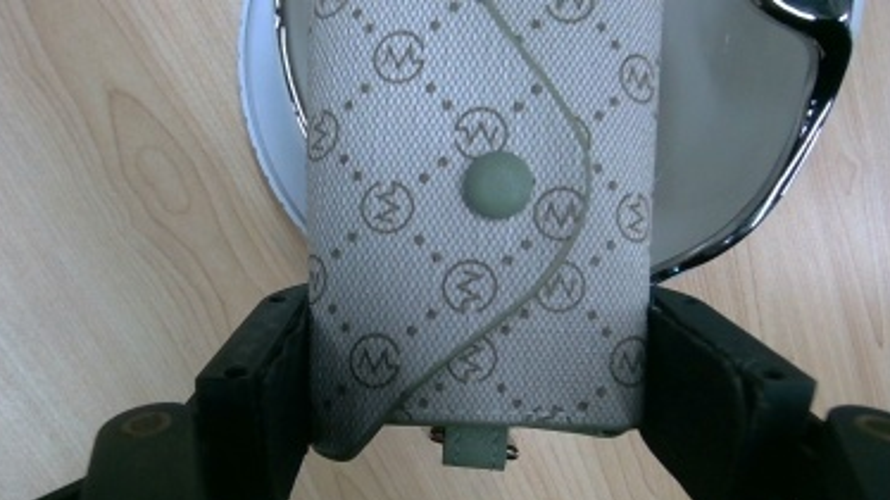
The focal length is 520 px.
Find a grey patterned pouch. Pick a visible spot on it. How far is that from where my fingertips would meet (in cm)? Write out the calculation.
Where the fingertips would meet: pixel (470, 315), depth ≈ 11.2 cm
Grey patterned pouch: pixel (479, 215), depth ≈ 8.0 cm
Ahead = object depth − fingertip depth = 8.0 − 11.2 = -3.2 cm
Right of the fingertips ≈ -0.1 cm
Down from the fingertips ≈ -1.7 cm
Distance = √(ahead² + right² + down²) = √((-3.2)² + (-0.1)² + (-1.7)²) = 3.6 cm
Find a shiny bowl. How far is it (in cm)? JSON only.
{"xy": [798, 155], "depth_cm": 11.5}
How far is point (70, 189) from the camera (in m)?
0.174
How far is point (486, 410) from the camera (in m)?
0.083
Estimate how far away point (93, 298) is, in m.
0.182
